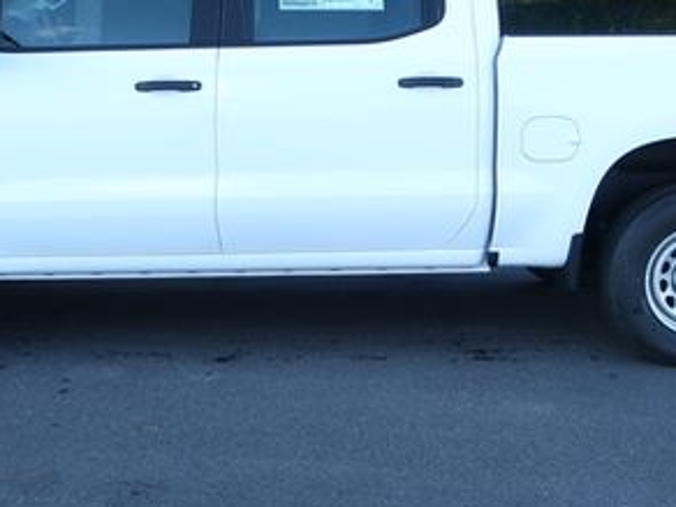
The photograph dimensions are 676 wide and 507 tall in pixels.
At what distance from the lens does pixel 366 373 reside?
6.29 meters

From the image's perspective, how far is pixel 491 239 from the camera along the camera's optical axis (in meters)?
6.36

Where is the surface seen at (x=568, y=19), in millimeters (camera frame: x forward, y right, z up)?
(30059, 5015, 5102)

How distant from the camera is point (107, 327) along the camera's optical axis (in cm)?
707

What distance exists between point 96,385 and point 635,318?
8.10 feet

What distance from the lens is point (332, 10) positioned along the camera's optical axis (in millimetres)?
6247

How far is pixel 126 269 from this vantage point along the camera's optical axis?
622cm

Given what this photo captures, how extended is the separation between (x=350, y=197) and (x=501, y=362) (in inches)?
43.0

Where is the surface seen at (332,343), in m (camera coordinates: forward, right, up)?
(6.81, -0.03, -0.44)

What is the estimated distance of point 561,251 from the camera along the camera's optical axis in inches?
251

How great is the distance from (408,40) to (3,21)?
5.98 ft

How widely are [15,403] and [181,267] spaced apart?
3.28ft

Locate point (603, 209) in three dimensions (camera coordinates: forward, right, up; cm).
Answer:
(673, 128, 22)

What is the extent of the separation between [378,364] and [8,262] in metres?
1.76

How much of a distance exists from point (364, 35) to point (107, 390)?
1952mm

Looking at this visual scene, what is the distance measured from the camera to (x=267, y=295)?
311 inches

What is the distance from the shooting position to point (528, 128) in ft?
20.4

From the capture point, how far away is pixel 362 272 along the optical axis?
638 cm
